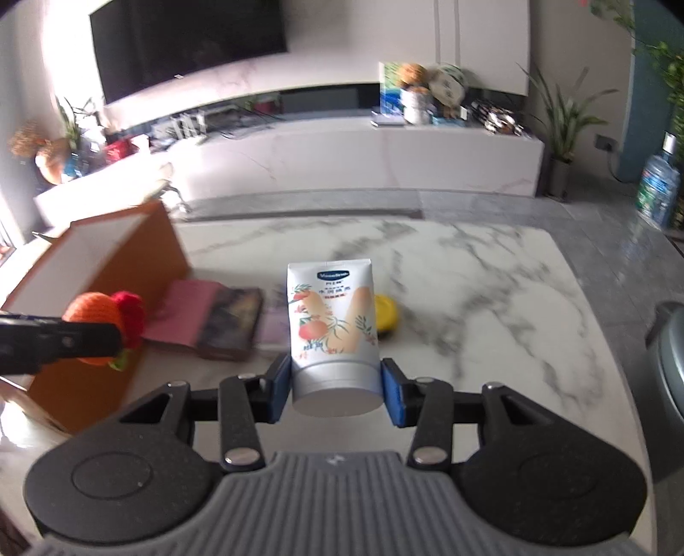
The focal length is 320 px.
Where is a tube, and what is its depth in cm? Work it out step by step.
Location: (334, 326)
Endpoints: (329, 261), (339, 416)
Apparent size = sqrt((339 - 329)^2 + (416 - 261)^2) = 155 px
Physical size ≈ 7.0 cm
Distance = focal length * physical size / apparent size = 320 * 7.0 / 155 = 14.5 cm
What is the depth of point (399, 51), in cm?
122.5
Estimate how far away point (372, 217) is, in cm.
129.7
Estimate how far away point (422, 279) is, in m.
0.38
